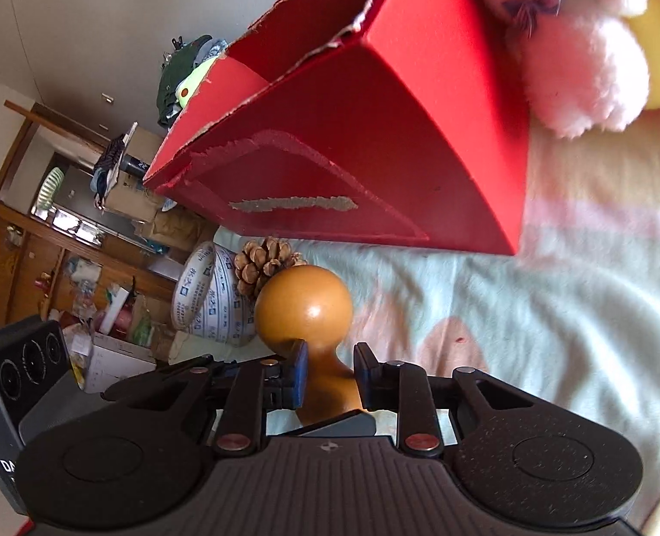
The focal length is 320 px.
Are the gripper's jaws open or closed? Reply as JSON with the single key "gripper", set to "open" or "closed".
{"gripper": "open"}
is the sheet @ (524, 334) further away than 20 cm from cam
Reply YES or NO.
NO.
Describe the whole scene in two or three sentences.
A black gripper reaches over a pale, patterned cloth towards a shiny orange-brown object with a rounded top and a narrow neck. Around it are a pine cone, a white roll with blue markings, a big red box and something fluffy and pink. The view is tilted, with a cluttered room in the background.
What's the extra depth of point (70, 156) beyond point (153, 39)? (Unit: centimeters)
180.0 cm.
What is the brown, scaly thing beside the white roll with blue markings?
It is a pine cone.
